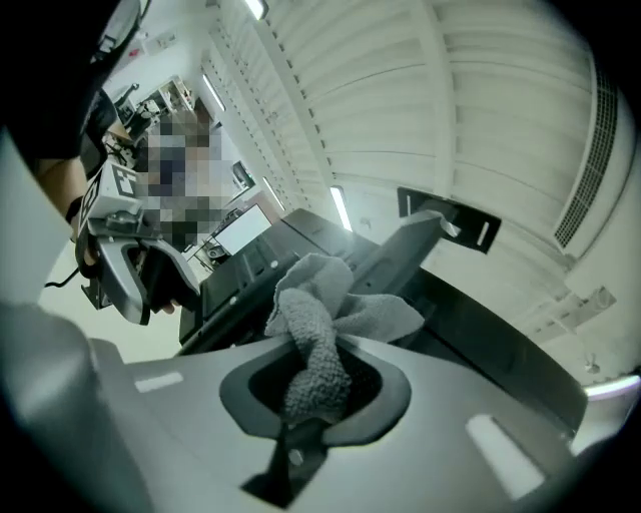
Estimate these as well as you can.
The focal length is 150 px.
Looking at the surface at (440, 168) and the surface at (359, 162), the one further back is the surface at (359, 162).
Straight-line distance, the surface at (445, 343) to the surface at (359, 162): 2.05 m.
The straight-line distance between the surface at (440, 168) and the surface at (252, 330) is 1.49 m.
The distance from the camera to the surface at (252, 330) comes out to 0.23 m.
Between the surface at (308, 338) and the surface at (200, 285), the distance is 0.75 m.
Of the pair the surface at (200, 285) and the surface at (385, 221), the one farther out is the surface at (385, 221).
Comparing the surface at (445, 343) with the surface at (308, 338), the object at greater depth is the surface at (445, 343).
